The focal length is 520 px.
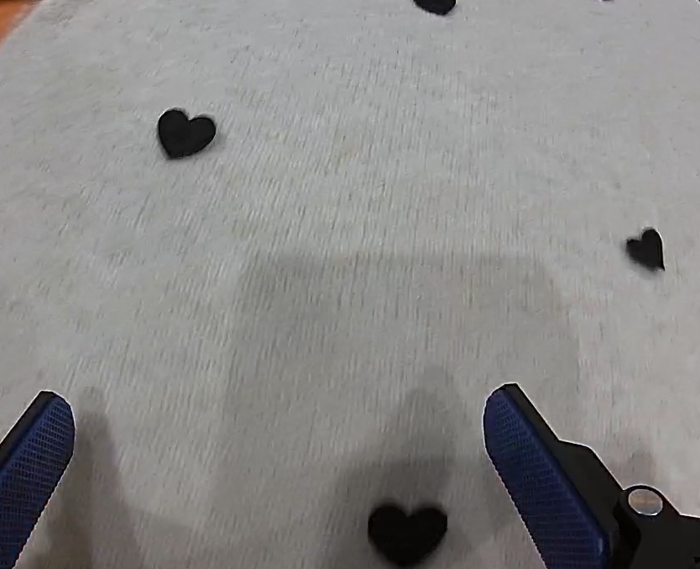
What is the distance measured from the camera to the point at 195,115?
161mm

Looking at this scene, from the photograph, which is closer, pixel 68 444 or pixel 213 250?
pixel 68 444

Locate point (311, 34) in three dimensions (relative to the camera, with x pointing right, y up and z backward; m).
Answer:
(-0.013, 0.098, -0.187)

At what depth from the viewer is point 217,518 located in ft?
0.377

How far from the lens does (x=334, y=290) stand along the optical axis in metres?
0.144

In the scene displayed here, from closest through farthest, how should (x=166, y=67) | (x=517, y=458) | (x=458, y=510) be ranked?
(x=517, y=458) → (x=458, y=510) → (x=166, y=67)

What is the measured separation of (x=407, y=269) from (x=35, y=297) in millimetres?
108

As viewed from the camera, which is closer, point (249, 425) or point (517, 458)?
point (517, 458)

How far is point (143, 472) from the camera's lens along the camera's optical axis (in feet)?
0.378

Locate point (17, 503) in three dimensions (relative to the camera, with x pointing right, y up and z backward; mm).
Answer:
(-60, -42, -76)

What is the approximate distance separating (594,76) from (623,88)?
0.054 feet

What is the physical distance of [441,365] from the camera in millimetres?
141

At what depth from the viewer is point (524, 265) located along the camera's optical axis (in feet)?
0.520

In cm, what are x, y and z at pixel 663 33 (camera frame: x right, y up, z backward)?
(19.2, 14.1, -24.0)

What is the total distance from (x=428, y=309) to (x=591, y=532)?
0.086 metres

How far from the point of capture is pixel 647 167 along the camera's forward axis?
18.8cm

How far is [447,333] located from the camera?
14.5cm

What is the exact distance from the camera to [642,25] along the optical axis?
0.783 feet

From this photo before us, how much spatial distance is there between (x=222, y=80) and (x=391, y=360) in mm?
112

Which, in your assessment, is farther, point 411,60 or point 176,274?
point 411,60

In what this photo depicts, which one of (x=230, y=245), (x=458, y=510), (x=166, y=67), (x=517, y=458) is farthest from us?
(x=166, y=67)

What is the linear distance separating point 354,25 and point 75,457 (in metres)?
0.184

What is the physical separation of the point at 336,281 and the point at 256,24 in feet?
0.373
